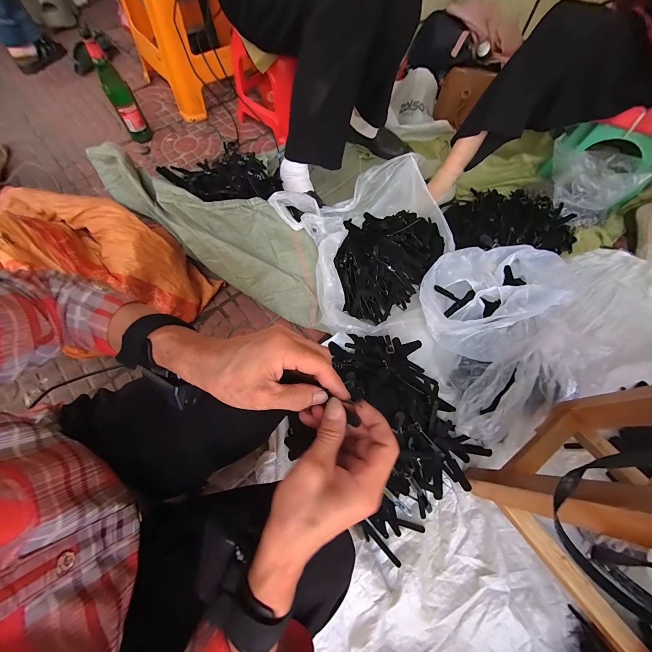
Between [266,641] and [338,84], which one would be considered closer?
[266,641]

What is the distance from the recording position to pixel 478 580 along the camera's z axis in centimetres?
46.5

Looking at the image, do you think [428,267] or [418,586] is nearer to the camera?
[418,586]

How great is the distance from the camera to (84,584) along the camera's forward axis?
7.92 inches

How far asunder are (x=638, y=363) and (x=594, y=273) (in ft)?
0.854

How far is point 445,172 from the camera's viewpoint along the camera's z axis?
2.407ft

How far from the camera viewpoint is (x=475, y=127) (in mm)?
634

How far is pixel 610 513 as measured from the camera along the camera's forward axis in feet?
0.845

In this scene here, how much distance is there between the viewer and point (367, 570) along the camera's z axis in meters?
0.451

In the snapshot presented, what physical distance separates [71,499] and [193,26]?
1502mm

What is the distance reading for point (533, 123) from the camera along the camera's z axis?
2.061 feet

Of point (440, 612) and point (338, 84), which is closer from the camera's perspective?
point (440, 612)

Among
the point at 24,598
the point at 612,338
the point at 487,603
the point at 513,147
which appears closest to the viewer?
the point at 24,598

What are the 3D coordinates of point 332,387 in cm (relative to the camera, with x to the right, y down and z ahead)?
(0.6, 5.2, 23.2)

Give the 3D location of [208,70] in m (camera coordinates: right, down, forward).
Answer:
(-0.399, -0.872, 0.937)

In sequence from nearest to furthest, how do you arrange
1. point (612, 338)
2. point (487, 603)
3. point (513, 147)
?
1. point (487, 603)
2. point (612, 338)
3. point (513, 147)

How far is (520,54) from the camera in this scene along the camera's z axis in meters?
0.546

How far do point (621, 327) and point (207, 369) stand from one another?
36.33 inches

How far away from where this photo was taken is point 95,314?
0.256m

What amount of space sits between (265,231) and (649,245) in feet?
3.236

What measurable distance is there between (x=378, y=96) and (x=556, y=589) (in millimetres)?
1077

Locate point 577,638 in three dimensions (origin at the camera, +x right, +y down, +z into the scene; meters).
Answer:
(0.401, 0.499, 0.439)

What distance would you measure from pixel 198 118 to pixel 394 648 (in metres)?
1.489
